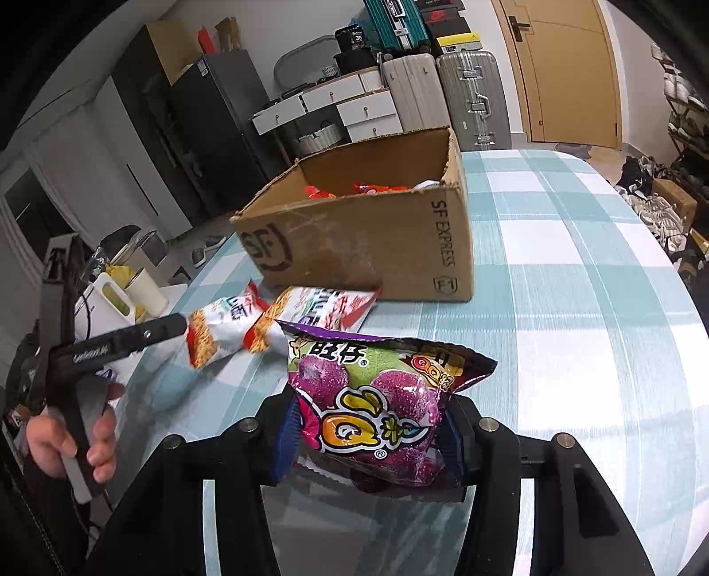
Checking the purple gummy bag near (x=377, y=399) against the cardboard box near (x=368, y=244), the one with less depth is the purple gummy bag.
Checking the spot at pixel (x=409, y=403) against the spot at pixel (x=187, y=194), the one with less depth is the spot at pixel (x=409, y=403).
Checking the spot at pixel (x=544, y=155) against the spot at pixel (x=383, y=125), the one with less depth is the spot at pixel (x=544, y=155).
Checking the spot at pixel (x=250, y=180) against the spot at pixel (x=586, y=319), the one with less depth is the spot at pixel (x=586, y=319).
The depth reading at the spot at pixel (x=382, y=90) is 122 centimetres.
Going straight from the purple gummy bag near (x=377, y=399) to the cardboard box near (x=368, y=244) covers 12 centimetres.
